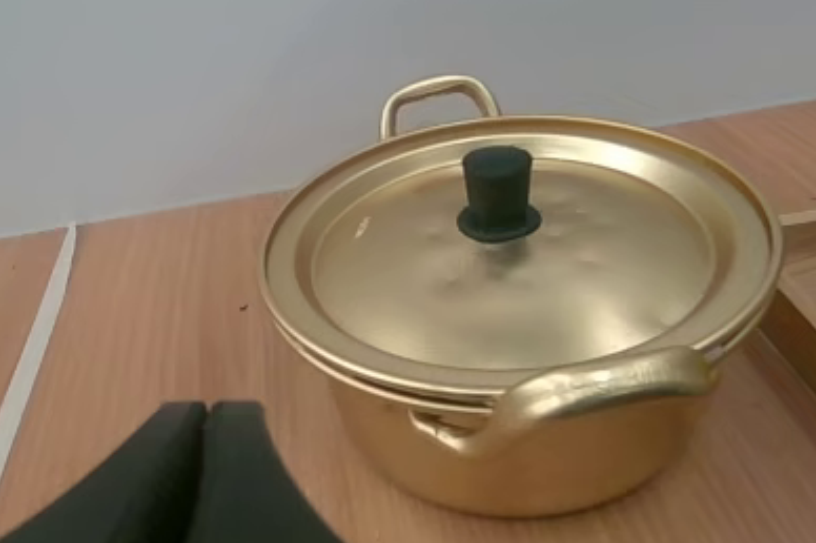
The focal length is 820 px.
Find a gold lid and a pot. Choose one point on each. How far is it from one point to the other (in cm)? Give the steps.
Gold lid: pixel (653, 251), depth ≈ 26.0 cm
Pot: pixel (522, 293), depth ≈ 25.2 cm
Gap in the image plane ≈ 4.6 cm
Depth gap = 26.0 - 25.2 = 0.8 cm
Total distance = √(gap in the image plane² + depth gap²) = √(4.6² + 0.8²) = 4.7 cm
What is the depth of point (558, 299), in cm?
24.7
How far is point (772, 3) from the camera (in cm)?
45.3
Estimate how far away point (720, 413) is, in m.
0.295
